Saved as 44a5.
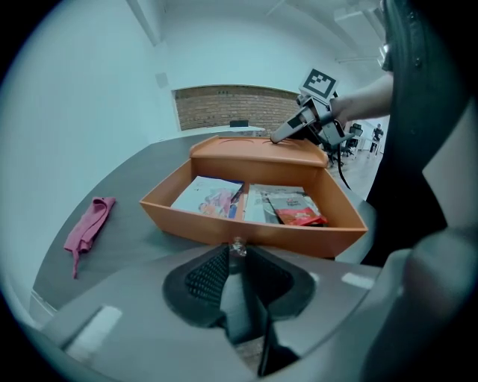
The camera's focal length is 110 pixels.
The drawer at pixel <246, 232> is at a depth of 4.0 inches.
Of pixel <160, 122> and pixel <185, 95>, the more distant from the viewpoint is pixel <185, 95>.
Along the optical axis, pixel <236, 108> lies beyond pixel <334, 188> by 59.6 inches.
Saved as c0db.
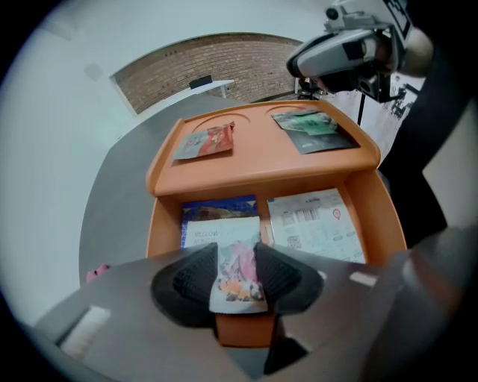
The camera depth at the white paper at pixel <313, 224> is 4.2 inches.
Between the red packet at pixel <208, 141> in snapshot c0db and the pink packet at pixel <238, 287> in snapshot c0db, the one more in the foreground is the pink packet.
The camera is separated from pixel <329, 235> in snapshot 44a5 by 3.0 inches.
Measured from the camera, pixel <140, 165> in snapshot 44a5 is 15.2 inches away.
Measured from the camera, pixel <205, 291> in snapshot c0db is 2.8 inches away.
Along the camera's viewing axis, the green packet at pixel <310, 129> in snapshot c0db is 3.9 inches out.
